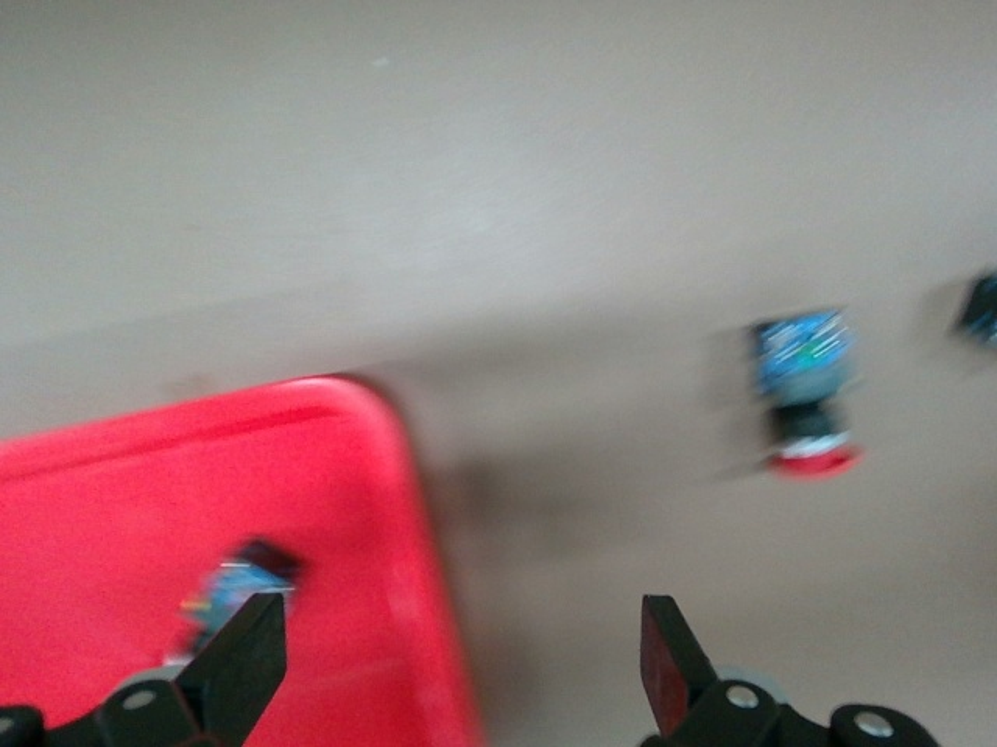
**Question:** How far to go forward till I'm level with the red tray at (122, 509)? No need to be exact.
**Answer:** 0.14 m along the approach axis.

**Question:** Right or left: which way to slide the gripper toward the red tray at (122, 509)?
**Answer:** My answer: left.

